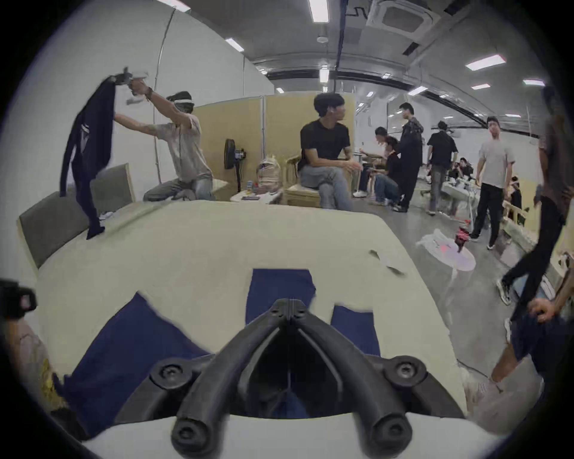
Comparing how far the spot at (305,116) and the spot at (245,169) are from the camera, the farther is the spot at (245,169).
From the viewpoint of this photo, the spot at (160,232) is 0.63 m away.
From the viewpoint of this photo, the spot at (332,229) is 0.68 m away.
Along the optical axis, the spot at (234,200) is offset behind the spot at (303,136) by 0.21 m.
The camera is separated from the spot at (161,219) by 0.77 m.
